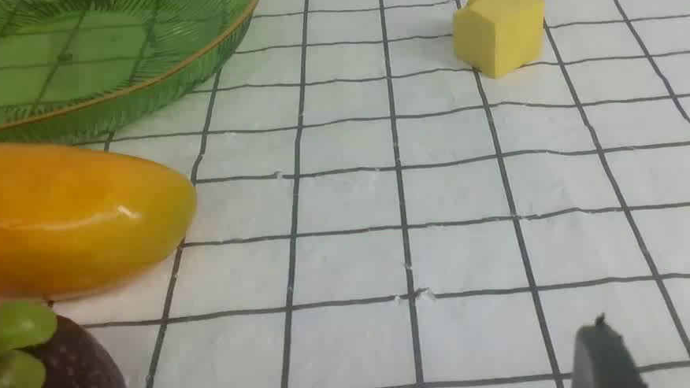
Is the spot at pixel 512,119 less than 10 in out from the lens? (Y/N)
N.
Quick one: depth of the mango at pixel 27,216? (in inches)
10.6 in.
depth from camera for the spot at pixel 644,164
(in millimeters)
310 mm.
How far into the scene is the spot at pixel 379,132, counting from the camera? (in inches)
14.0 in.
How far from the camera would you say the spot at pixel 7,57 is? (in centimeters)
45.5 cm.
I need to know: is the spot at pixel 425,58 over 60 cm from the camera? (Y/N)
N.
